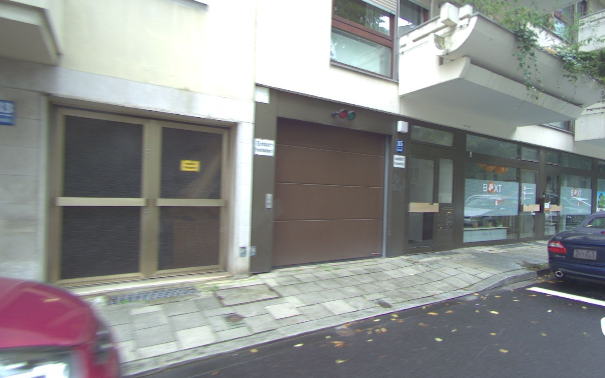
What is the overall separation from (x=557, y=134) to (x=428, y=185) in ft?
18.5

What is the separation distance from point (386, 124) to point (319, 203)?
6.99 feet

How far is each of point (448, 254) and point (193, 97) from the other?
19.1 feet

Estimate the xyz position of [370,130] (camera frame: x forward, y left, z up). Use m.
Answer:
(6.45, -1.35, 1.12)

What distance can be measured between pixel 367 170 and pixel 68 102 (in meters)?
4.96

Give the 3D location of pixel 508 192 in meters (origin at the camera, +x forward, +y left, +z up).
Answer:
(9.27, -5.91, -0.10)

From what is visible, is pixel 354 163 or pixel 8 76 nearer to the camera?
pixel 8 76

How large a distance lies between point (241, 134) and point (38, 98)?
2.39 meters

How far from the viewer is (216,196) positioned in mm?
4925

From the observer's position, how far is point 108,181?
423 centimetres

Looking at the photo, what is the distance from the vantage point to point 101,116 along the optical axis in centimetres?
417

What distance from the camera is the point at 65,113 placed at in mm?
3962

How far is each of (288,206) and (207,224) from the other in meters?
1.38

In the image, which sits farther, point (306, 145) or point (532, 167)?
point (532, 167)

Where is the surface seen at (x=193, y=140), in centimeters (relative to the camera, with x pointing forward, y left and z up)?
(488, 164, 70)

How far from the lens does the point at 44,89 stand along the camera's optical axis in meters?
3.64

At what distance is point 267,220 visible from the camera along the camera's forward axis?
5.18 m

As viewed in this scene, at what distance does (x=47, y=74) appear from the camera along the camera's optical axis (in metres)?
3.69

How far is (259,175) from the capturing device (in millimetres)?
5092

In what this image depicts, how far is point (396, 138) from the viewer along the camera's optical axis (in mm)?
6629

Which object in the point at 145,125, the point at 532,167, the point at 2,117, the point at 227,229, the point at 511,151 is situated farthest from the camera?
the point at 511,151

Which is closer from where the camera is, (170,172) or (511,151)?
(170,172)

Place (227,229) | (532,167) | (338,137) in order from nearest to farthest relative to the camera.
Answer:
(227,229) → (338,137) → (532,167)
